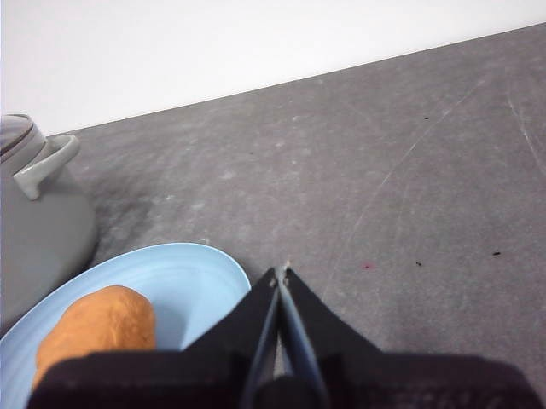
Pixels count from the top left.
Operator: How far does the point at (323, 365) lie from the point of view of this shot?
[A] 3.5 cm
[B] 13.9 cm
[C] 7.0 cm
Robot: [C]
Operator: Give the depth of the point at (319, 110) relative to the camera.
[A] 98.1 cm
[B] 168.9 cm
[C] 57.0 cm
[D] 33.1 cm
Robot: [C]
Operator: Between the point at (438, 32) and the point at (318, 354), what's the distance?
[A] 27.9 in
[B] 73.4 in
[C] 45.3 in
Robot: [A]
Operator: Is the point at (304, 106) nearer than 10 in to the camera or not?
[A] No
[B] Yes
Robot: [A]
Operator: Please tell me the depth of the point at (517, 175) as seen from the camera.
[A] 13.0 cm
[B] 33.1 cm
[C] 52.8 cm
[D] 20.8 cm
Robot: [B]
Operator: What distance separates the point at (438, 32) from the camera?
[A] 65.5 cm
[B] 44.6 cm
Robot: [A]
